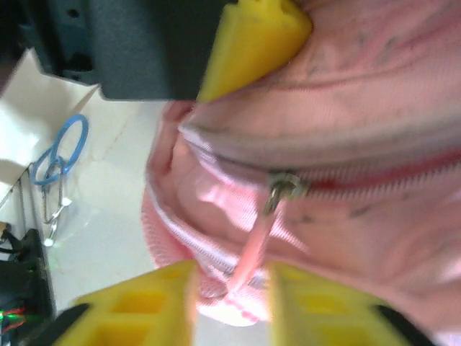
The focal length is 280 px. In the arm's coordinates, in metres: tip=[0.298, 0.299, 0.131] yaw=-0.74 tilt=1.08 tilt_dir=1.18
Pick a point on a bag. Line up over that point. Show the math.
Bag: pixel (322, 169)
Where the gripper would land: (331, 303)
Gap right in the image ≈ 0.033 m (measured parallel to the ground, though from here the point appears left of the landing spot)
Gap up in the image ≈ 0.032 m
Image right, in the arm's axes = (cos(yaw), sin(yaw)) = (cos(-0.74), sin(-0.74)) = (0.738, -0.674)
Image up, in the arm's axes = (-sin(yaw), cos(yaw)) = (0.674, 0.738)
Move = gap right × image right + gap up × image up = 0.033 × (0.738, -0.674) + 0.032 × (0.674, 0.738) = (0.046, 0.001) m
Target = tip + move = (0.298, 0.299) + (0.046, 0.001) = (0.344, 0.300) m
Distance to move = √(0.046² + 0.001²) = 0.046 m
Lined up already (within 0.02 m)? 0.046 ≥ 0.02, so no
